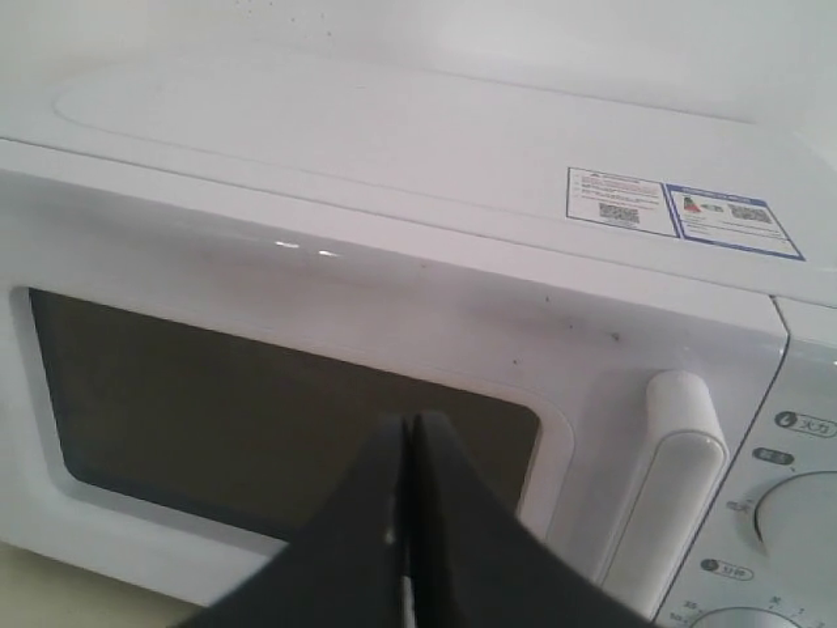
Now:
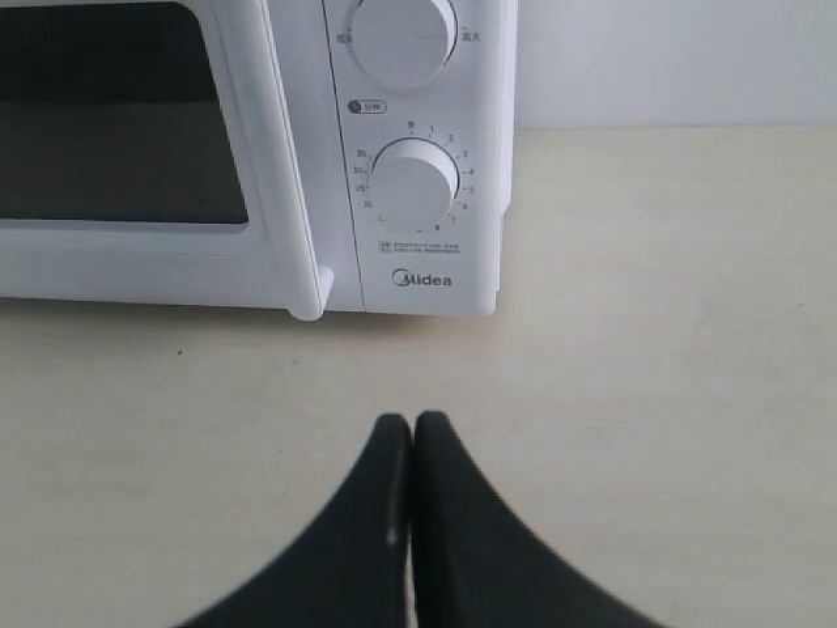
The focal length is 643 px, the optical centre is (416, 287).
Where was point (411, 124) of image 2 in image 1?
[775, 600]
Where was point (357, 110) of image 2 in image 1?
[712, 569]
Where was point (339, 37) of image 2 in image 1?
[731, 503]
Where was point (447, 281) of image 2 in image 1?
out of view
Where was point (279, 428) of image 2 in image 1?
out of view
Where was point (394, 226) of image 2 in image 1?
out of view
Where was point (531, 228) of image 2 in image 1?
hidden
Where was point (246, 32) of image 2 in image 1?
[659, 523]
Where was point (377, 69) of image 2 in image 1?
[777, 559]
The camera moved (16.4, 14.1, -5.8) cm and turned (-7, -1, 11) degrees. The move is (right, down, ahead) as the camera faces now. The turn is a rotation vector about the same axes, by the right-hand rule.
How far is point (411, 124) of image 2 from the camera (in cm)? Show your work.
Match in image 1: (775, 600)
Lens distortion: small
Corrected for the turn = (775, 600) rotated by (7, 1, -11) degrees = (818, 440)
Parallax in x = 818 - 411 = 407 px
Pixels from centre = 818 - 416 = 402 px
Depth = (focal length * move right - pixels from centre * move ahead) / parallax = (643 * 16.4 - 402 * (-5.8)) / 407 = (10545.2 - (-2331.6)) / 407 = 12876.8 / 407 = 31.6 cm
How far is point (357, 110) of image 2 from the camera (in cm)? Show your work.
Match in image 1: (712, 569)
Lens distortion: small
Corrected for the turn = (712, 569) rotated by (7, 1, -11) degrees = (753, 422)
Parallax in x = 753 - 357 = 396 px
Pixels from centre = 753 - 416 = 337 px
Depth = (focal length * move right - pixels from centre * move ahead) / parallax = (643 * 16.4 - 337 * (-5.8)) / 396 = (10545.2 - (-1954.6)) / 396 = 12499.8 / 396 = 31.6 cm
